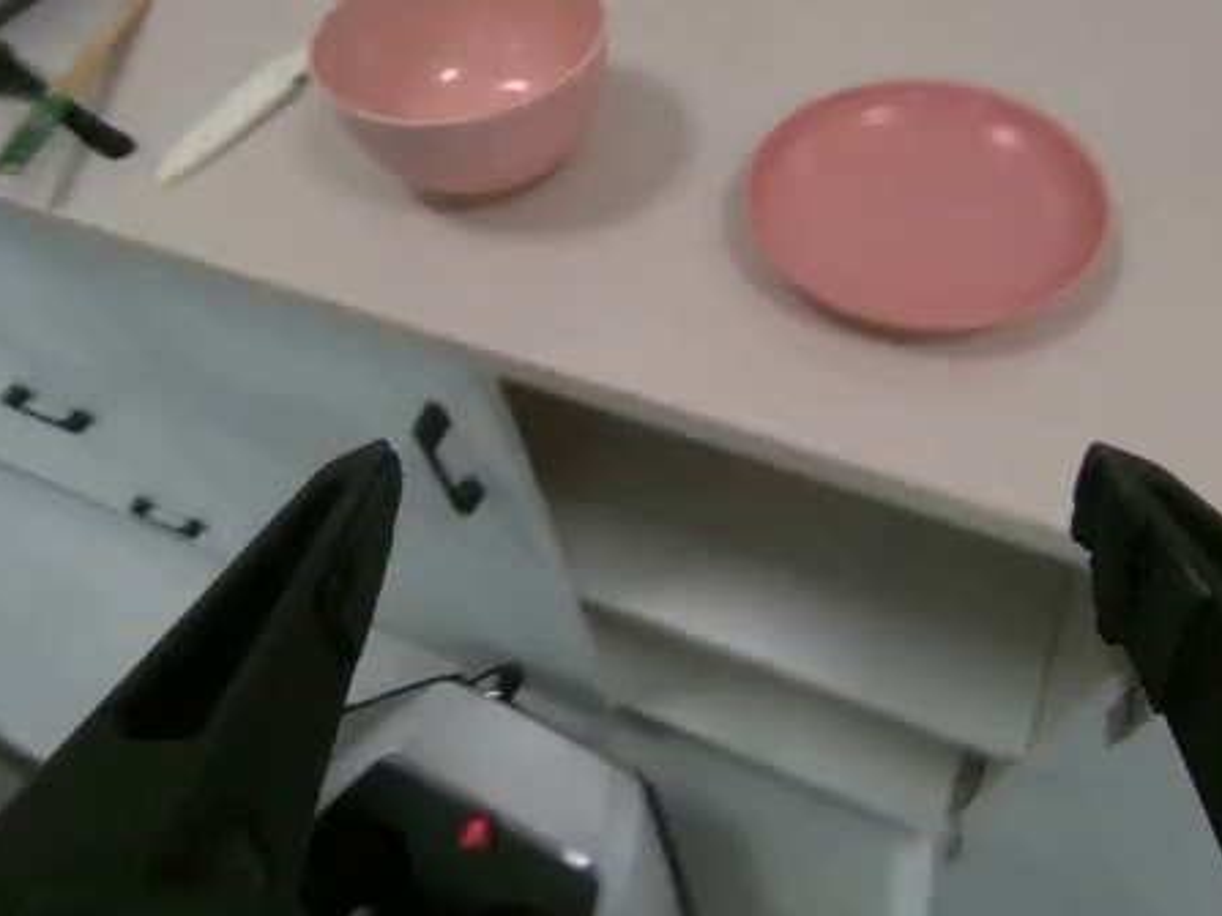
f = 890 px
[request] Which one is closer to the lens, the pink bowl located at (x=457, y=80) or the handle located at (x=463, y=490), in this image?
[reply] the pink bowl
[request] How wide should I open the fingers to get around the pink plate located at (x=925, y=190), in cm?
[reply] ~16.7 cm
